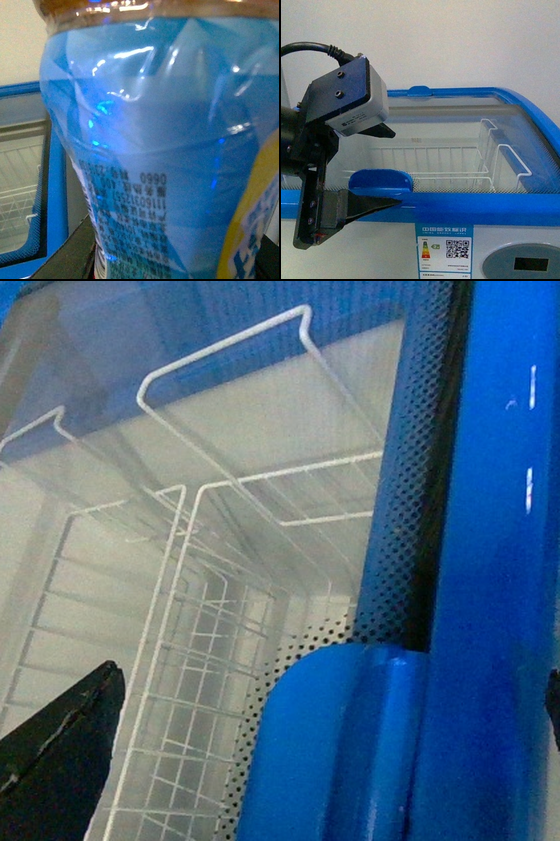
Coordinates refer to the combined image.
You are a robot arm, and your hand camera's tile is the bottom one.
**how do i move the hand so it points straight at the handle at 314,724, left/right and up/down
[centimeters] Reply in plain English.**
Along its own axes, the gripper should go toward the handle at 314,724 by 0.2cm left and 2.5cm down.

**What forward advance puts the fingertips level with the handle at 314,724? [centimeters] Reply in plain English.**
The gripper's remaining advance to be level with the handle at 314,724 is 1.4cm.

